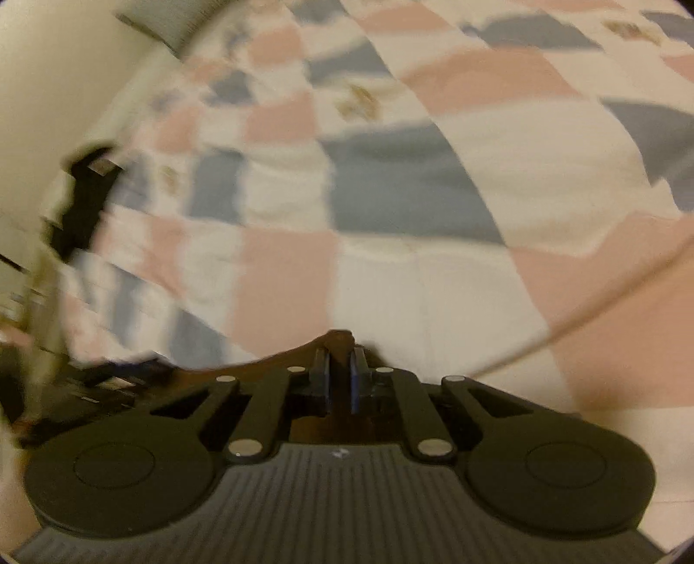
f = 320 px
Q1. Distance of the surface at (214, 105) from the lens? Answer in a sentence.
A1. The camera is separated from the surface at (214, 105) by 51 cm.

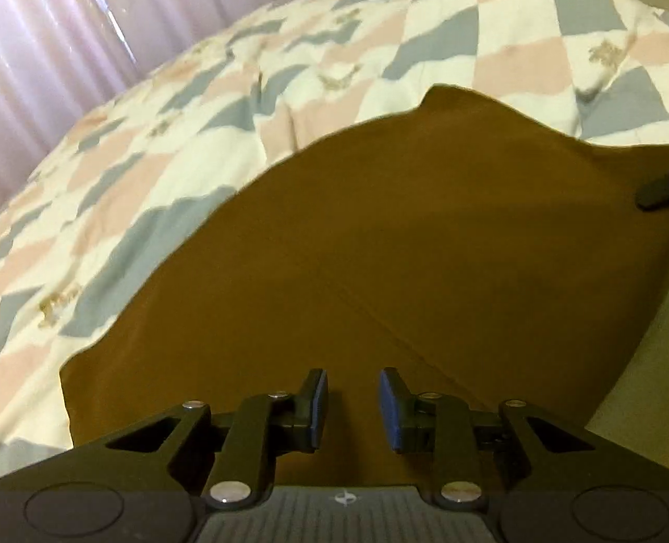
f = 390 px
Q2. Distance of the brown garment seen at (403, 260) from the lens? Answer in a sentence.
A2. The camera is separated from the brown garment seen at (403, 260) by 22 cm.

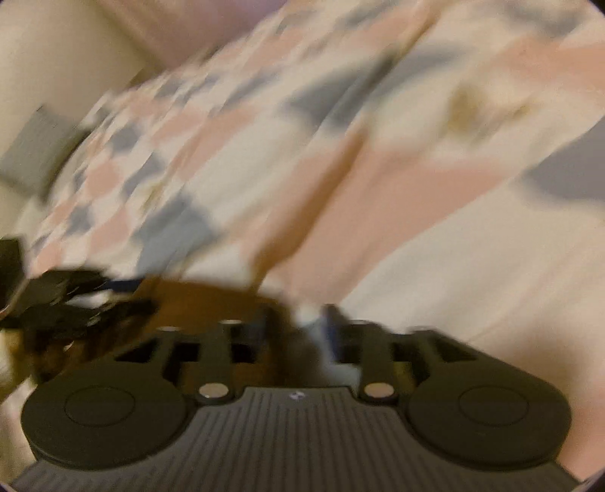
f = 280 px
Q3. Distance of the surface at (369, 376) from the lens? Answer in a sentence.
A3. The camera is separated from the surface at (369, 376) by 6 cm.

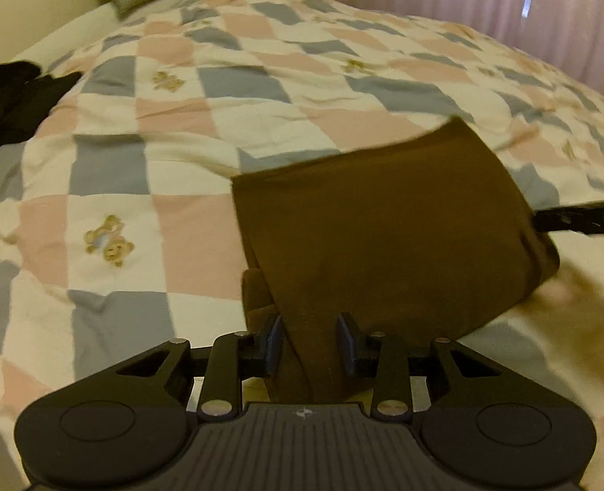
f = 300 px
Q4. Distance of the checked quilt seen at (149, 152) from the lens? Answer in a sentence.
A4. The camera is separated from the checked quilt seen at (149, 152) by 34 cm.

